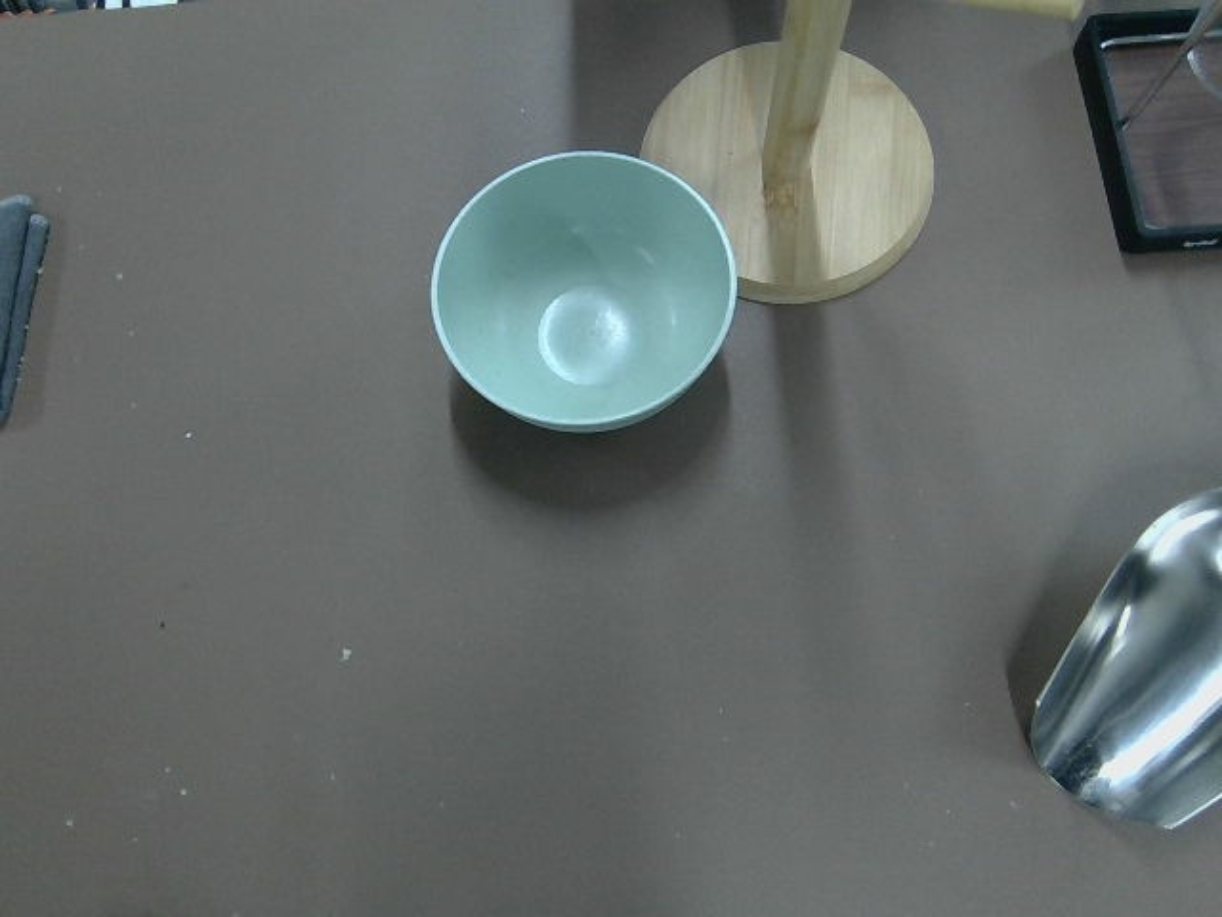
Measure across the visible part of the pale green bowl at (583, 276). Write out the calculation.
Actual size ≈ 13.2 cm
Opposite edges: (481, 392), (687, 185)
Size in pixels = sqrt((687 - 481)^2 + (392 - 185)^2) = 292 px
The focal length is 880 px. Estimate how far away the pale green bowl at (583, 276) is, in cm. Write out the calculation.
Distance = focal length * actual size / size in pixels = 880 * 13.2 / 292 = 39.8 cm
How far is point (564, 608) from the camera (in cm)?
40.2
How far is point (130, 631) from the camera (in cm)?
40.9
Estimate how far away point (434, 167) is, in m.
0.47
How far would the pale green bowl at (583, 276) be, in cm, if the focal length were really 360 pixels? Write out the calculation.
Distance = focal length * actual size / size in pixels = 360 * 13.2 / 292 = 16.3 cm
